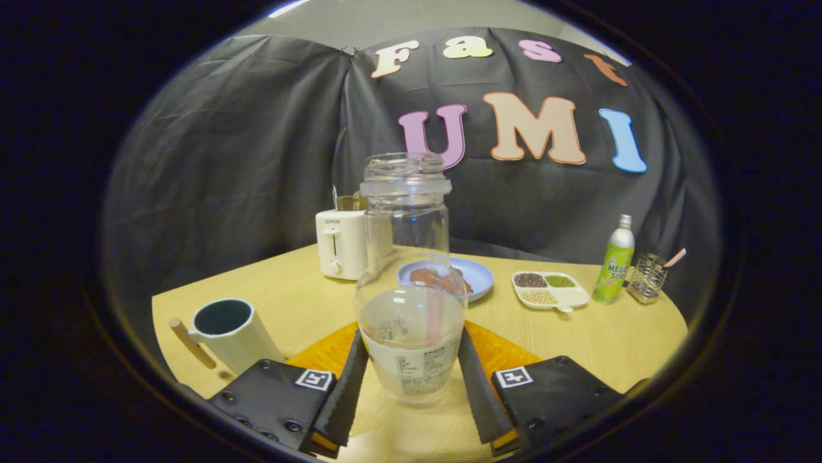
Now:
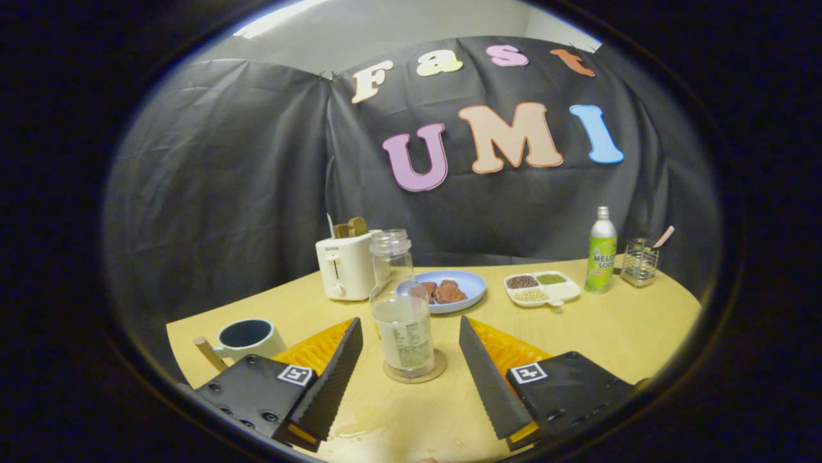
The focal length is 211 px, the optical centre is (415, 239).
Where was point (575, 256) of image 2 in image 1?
[586, 261]
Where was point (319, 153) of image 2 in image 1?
[331, 124]
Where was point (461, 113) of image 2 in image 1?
[486, 97]
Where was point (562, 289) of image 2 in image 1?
[571, 294]
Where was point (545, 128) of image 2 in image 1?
[572, 126]
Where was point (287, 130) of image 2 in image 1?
[301, 98]
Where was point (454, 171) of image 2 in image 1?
[471, 154]
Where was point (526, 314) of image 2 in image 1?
[532, 316]
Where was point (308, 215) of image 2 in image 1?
[313, 185]
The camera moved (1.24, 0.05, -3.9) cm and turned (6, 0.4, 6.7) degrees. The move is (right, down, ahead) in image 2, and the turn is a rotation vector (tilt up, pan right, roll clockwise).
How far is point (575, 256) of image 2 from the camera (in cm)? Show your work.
In image 1: (586, 261)
Lens distortion: too large to triangulate
Depth by eye ≈ 63.1 cm
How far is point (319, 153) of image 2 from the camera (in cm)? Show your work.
In image 1: (331, 124)
Lens distortion: too large to triangulate
Depth by eye ≈ 98.8 cm
